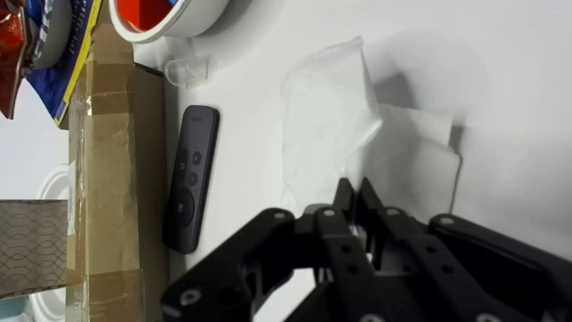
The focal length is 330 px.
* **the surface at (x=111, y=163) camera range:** 0.287 m
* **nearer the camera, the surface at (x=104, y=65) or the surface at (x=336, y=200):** The surface at (x=336, y=200)
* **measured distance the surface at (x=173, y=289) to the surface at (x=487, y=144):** 0.166 m
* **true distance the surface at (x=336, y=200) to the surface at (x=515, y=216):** 0.095 m
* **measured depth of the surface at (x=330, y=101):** 0.173 m
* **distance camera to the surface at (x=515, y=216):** 0.163 m
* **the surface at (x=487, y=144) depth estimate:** 0.173 m
